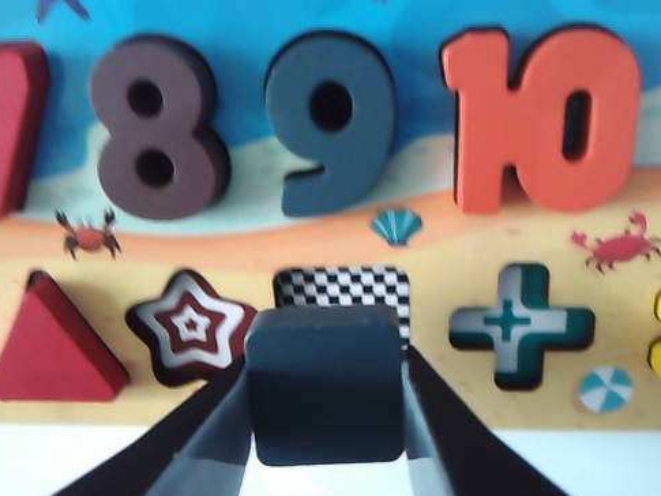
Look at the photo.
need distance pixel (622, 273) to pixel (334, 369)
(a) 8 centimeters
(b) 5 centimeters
(a)
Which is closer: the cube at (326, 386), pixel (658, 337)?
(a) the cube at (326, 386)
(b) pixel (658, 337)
(a)
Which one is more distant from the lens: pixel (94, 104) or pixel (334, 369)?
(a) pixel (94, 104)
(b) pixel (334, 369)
(a)
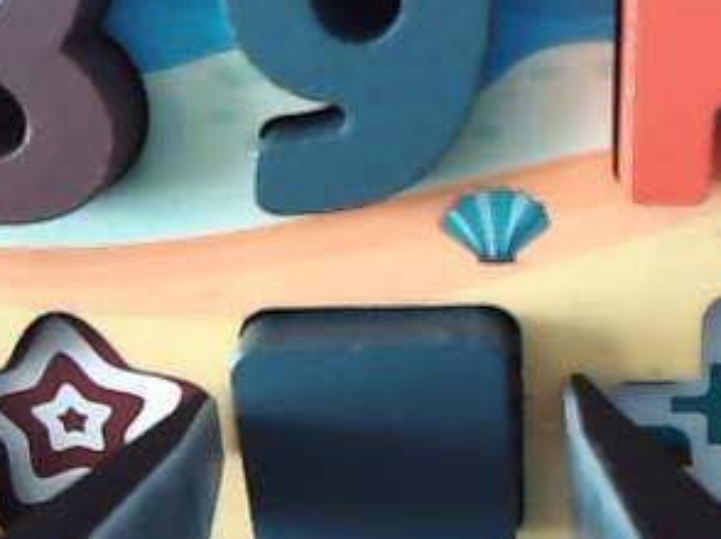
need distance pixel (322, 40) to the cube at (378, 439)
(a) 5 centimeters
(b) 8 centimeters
(a)
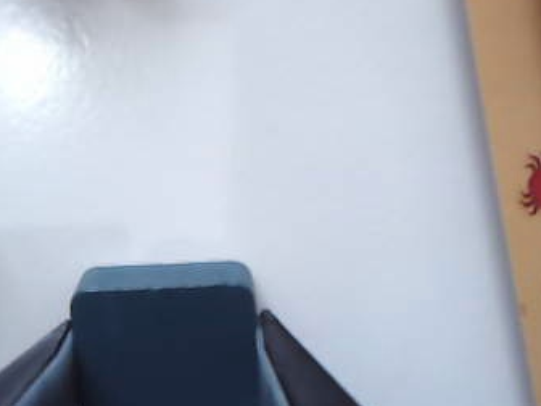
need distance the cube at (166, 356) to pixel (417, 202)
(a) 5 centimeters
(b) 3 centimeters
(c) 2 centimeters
(a)
